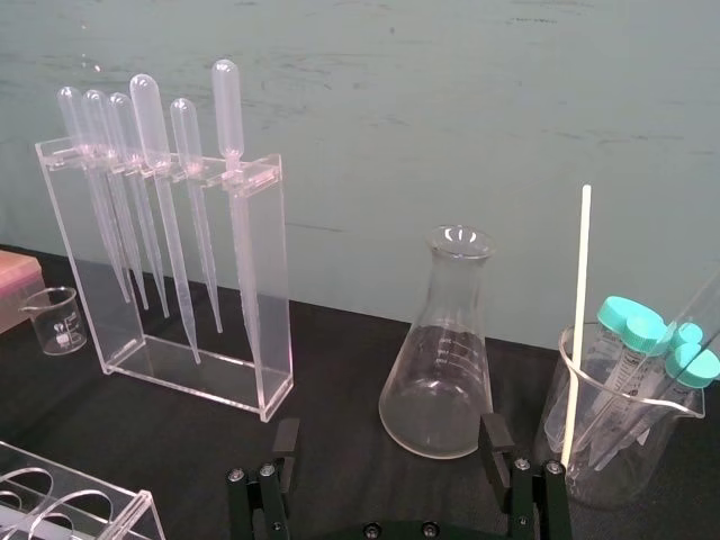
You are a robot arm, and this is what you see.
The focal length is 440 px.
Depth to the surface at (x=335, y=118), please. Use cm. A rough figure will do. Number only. 64
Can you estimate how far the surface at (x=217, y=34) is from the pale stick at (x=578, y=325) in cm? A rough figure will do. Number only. 63
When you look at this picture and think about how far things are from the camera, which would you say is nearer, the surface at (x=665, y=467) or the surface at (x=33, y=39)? surface at (x=665, y=467)
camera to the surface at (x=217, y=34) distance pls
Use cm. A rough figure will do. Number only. 64
